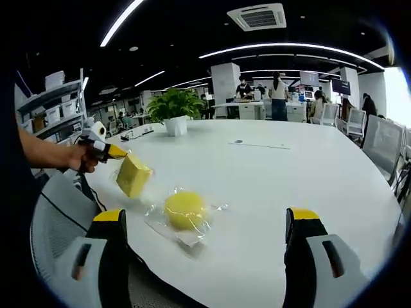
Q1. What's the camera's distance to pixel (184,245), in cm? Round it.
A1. 19 centimetres

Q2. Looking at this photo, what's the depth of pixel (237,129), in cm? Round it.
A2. 92 centimetres

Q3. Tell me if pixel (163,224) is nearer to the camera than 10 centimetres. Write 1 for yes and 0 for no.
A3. 0

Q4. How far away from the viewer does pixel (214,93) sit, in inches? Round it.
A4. 213 inches

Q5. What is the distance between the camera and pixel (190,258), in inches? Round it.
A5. 6 inches

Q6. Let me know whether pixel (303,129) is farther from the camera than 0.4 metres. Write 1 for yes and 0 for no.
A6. 1

